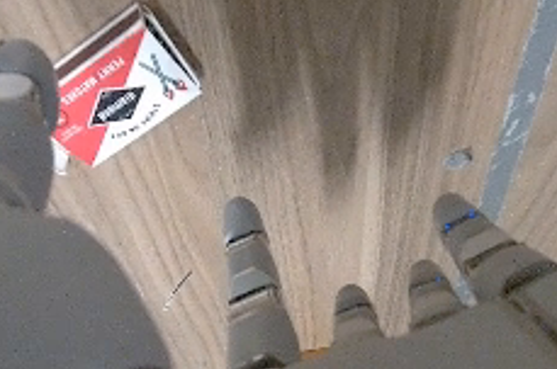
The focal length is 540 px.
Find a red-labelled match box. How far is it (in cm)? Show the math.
Location: (125, 86)
Edges: (83, 45), (147, 133)
Size in the image = √((147 − 83)² + (133 − 45)²) = 109 px
Physical size ≈ 3.7 cm
Distance = focal length × physical size ÷ size in the image = 540 × 3.7 ÷ 109 = 18.3 cm
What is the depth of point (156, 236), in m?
0.27
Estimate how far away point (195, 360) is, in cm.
37.7
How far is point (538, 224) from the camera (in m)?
0.37
